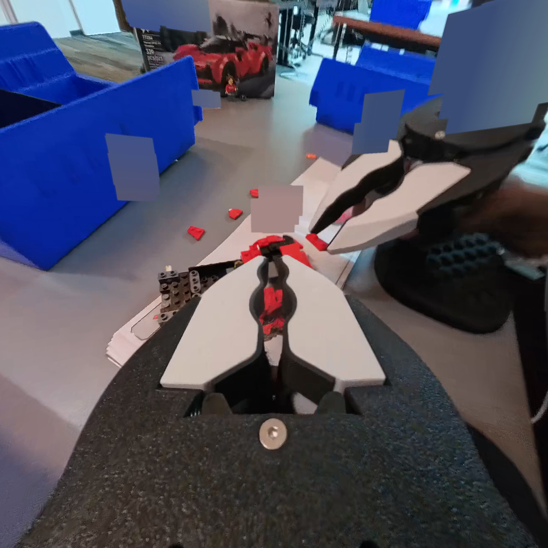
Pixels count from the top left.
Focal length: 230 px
From the camera's point of view, is point (x=278, y=247) or point (x=234, y=229) farther away?
Answer: Point (x=234, y=229).
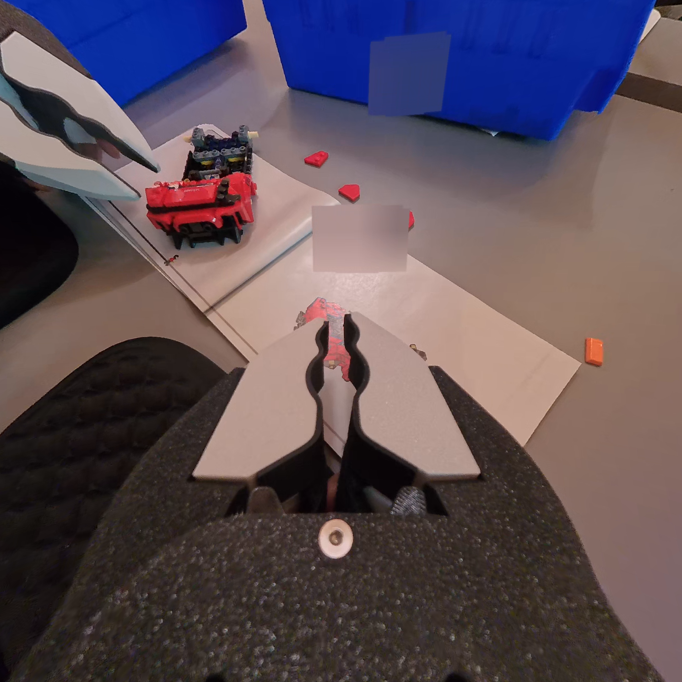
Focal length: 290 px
From the camera's point of view, is point (x=335, y=69) or point (x=85, y=230) farther away?
Answer: Point (x=335, y=69).
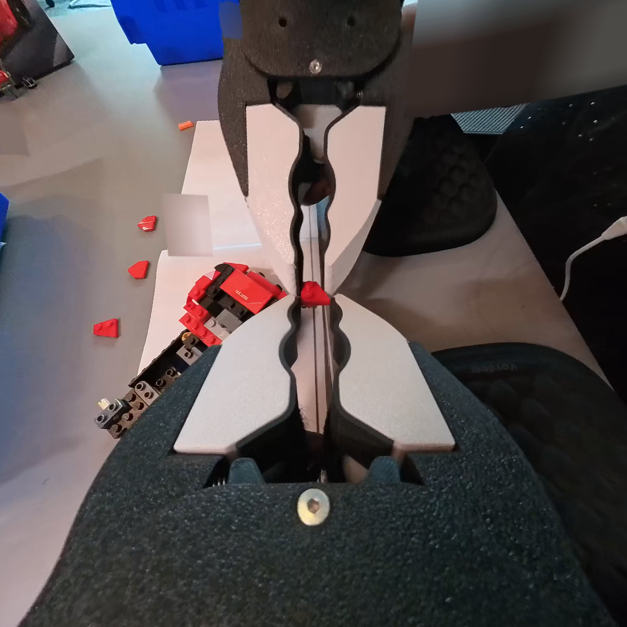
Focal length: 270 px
From the camera's point of view, is point (x=388, y=95) or point (x=376, y=421) farther away?
Answer: Point (x=388, y=95).
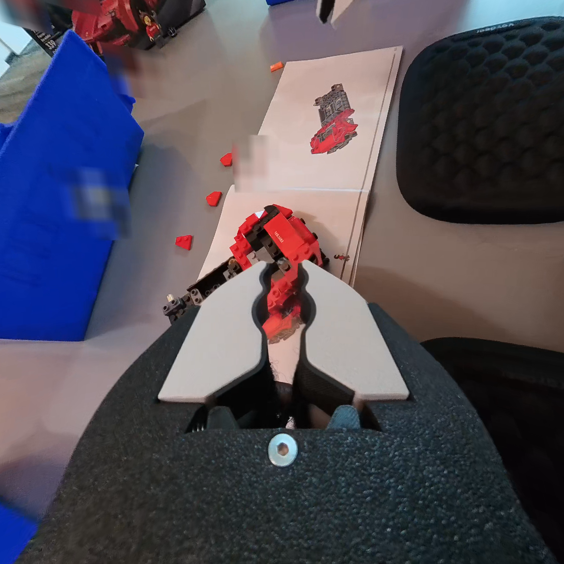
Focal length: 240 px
From the camera's point of view, is point (x=406, y=6) or point (x=397, y=528) farther away?
Answer: Point (x=406, y=6).
